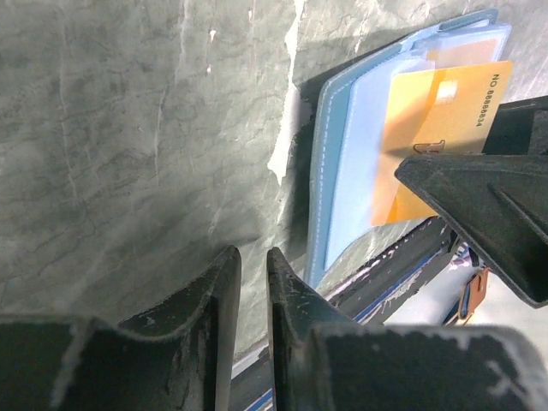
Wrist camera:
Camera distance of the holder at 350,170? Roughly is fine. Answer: Roughly 16 cm from the viewpoint.
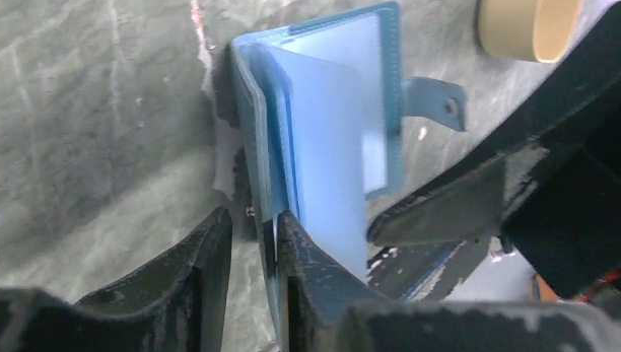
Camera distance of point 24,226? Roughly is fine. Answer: Roughly 14 cm from the viewpoint.
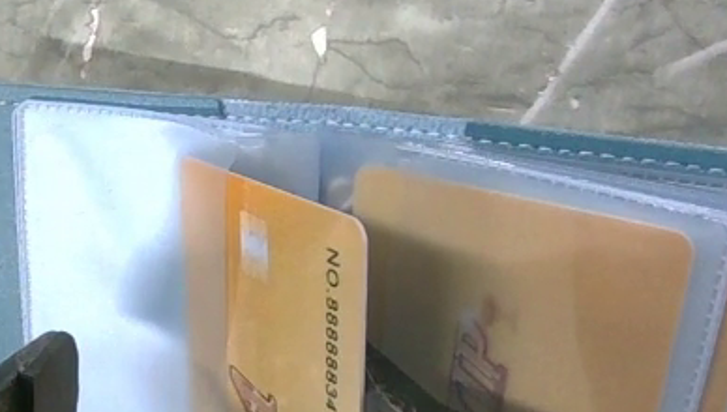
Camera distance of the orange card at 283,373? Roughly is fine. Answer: Roughly 13 cm from the viewpoint.
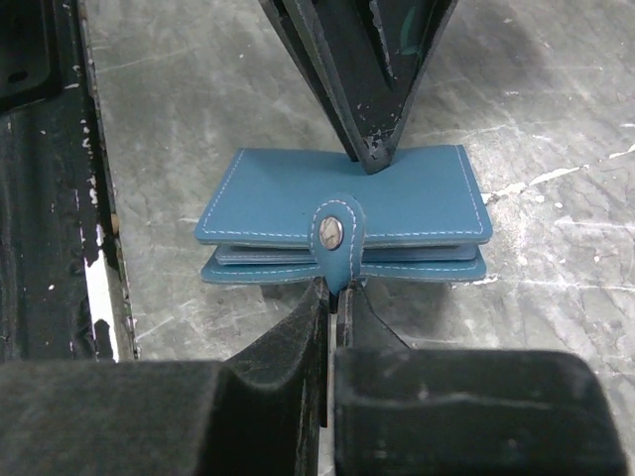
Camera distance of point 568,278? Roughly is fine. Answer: Roughly 18 cm from the viewpoint.
